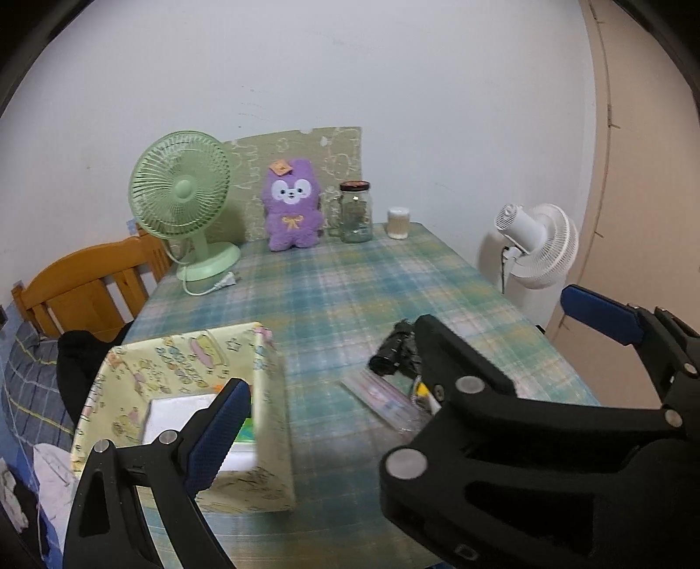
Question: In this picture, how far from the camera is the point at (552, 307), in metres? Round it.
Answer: 1.19 m

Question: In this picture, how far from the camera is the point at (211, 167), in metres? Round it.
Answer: 0.41 m

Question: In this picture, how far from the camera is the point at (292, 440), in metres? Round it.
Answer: 0.25 m

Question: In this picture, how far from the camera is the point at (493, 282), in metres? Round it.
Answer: 0.97 m

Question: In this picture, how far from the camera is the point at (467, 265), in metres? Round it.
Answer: 0.53 m

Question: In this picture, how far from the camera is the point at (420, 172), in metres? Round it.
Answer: 0.68 m

